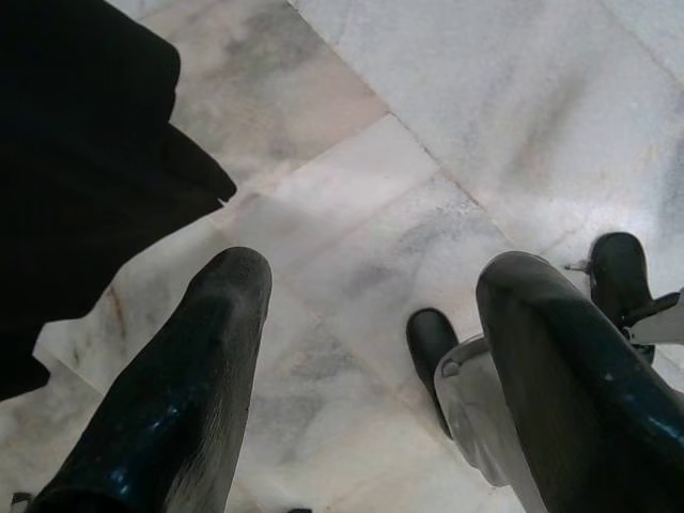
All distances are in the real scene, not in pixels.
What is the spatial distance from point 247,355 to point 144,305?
0.605 m

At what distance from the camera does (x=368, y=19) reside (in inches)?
23.14

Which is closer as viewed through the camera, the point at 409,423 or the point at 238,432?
the point at 238,432

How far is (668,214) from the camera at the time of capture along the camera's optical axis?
22.04 inches

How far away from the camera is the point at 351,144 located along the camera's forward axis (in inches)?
23.29

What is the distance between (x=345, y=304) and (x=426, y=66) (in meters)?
0.346

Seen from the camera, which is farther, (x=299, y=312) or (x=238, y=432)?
(x=299, y=312)

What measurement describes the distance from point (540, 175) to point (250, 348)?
0.580m

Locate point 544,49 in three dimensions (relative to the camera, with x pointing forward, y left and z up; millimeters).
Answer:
(573, -270, 291)

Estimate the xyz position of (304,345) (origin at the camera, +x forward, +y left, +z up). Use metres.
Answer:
(0.602, 0.058, -0.116)

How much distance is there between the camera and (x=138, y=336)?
0.622 metres

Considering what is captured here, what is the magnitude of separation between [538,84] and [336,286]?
389mm

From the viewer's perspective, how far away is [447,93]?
58.2 centimetres

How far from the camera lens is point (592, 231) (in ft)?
1.860

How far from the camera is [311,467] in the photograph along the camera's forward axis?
60.5 cm

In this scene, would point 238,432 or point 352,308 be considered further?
point 352,308

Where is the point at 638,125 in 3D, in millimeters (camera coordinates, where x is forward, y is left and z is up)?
(564, -391, 185)

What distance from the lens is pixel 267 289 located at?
10.2 cm

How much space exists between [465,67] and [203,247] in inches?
17.42

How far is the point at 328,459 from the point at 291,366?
0.141 m

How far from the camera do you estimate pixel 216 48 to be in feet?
1.969
